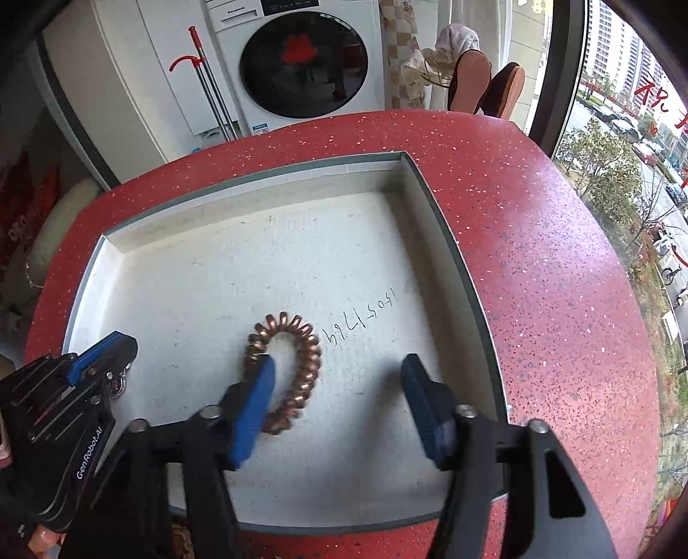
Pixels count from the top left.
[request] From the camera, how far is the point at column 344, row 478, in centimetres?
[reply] Roughly 10.7 centimetres from the viewpoint.
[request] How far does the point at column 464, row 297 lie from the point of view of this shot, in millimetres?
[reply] That's 119 millimetres.
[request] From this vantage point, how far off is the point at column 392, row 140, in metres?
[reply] 0.235 metres from the camera.
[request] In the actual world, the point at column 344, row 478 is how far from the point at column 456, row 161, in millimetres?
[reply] That's roughly 263 millimetres.
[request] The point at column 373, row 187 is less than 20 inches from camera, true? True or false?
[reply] True.
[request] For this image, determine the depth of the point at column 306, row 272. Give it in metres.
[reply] Roughly 0.165 metres.
